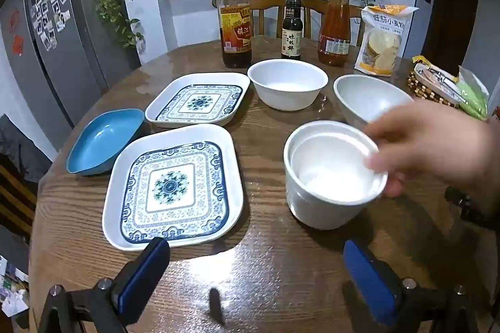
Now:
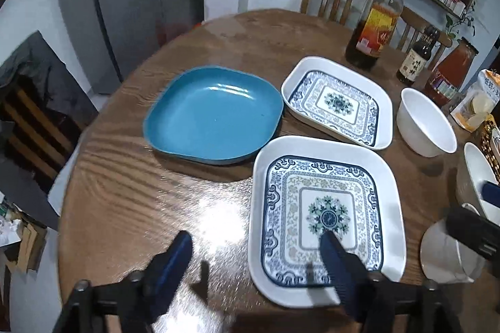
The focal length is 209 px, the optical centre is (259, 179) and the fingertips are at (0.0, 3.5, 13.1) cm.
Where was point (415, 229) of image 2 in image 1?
[282, 176]
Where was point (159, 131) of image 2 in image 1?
[76, 163]
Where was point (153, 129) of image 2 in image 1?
[73, 163]
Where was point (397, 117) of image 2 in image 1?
[256, 89]
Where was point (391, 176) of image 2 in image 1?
[229, 137]
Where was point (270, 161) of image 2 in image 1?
[132, 161]
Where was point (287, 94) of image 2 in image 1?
[154, 113]
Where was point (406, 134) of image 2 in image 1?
[267, 100]
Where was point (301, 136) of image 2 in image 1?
[148, 136]
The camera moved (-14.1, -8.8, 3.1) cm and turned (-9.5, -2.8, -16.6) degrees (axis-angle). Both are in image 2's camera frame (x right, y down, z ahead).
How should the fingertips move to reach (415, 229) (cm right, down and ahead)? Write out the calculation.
Same point in image 1: (282, 176)
Lens distortion: too large to triangulate
Depth ~ 18.3 cm
Right of the camera ~ 17.8 cm
Down from the camera ~ 5.6 cm
Offset = (right, down, depth) - fingertips = (17.8, 5.6, 18.3) - (0.0, 3.5, 13.1) = (17.8, 2.1, 5.2) cm
Would the fingertips close on that exact spot? no
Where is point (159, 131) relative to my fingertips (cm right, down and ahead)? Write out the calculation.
Same point in image 1: (76, 163)
Lens distortion: too large to triangulate
Depth ~ 19.4 cm
Right of the camera ~ -10.4 cm
Down from the camera ~ -5.0 cm
Offset = (right, down, depth) - fingertips = (-10.4, -5.0, 19.4) - (0.0, 3.5, 13.1) = (-10.4, -8.5, 6.3) cm
Would the fingertips close on that exact spot? no
